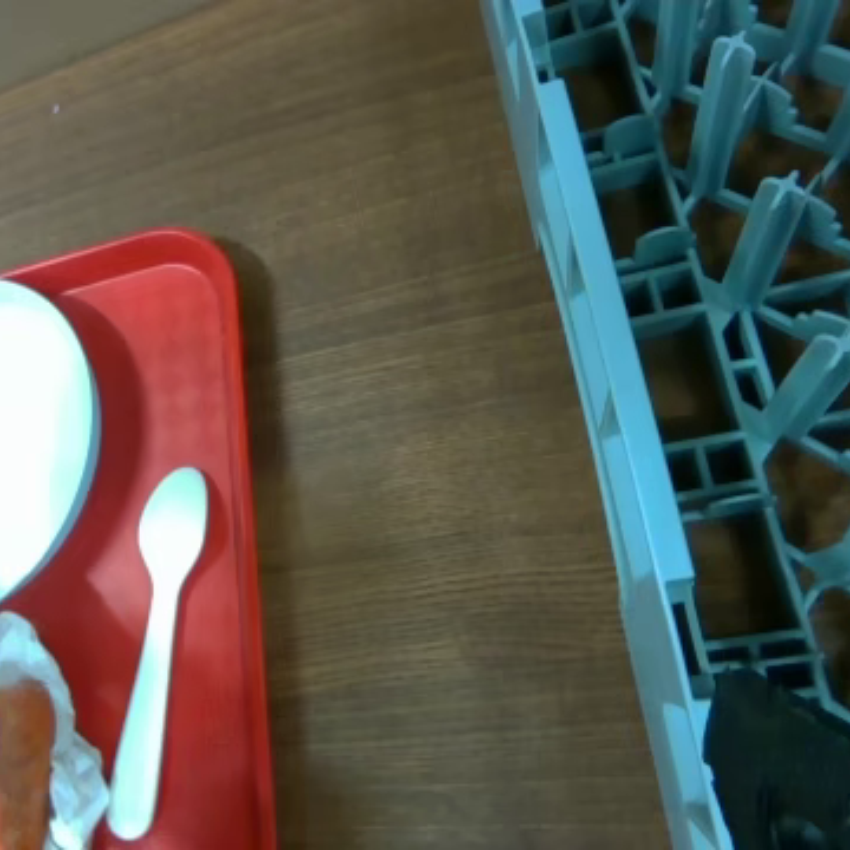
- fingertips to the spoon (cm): 26
